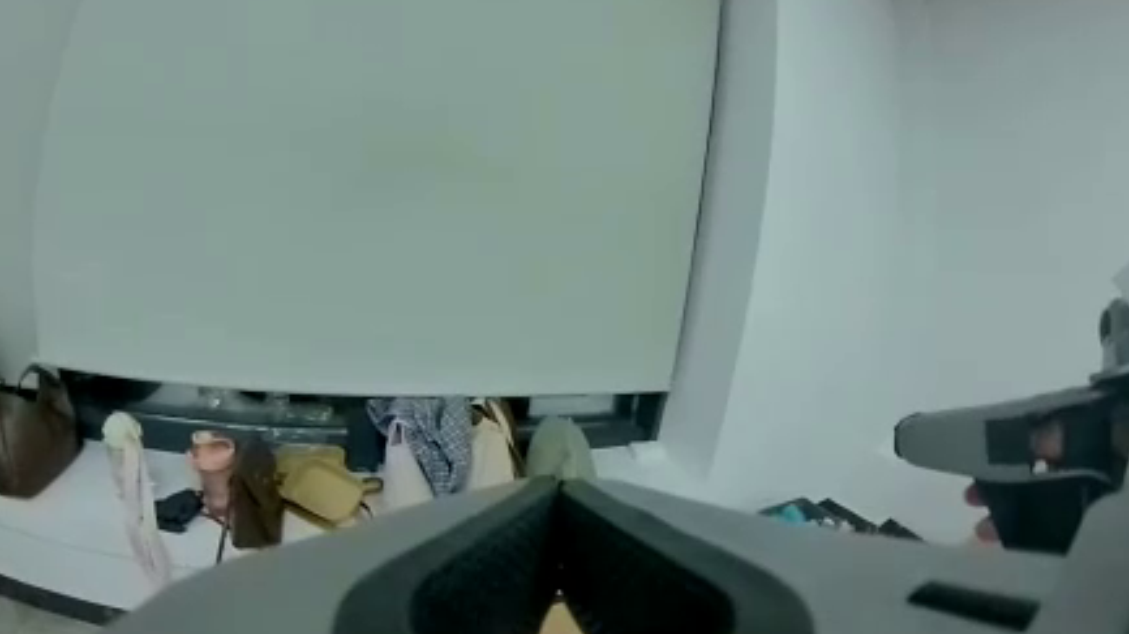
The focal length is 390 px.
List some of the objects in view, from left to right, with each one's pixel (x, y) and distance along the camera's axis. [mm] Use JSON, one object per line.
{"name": "pink bottle", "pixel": [212, 455], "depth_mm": 585}
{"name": "dark brown bag", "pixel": [256, 510], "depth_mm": 565}
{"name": "yellow bag", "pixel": [322, 491], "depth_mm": 731}
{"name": "white cloth", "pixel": [405, 483], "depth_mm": 692}
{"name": "patterned grey cloth", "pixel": [436, 429], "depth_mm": 764}

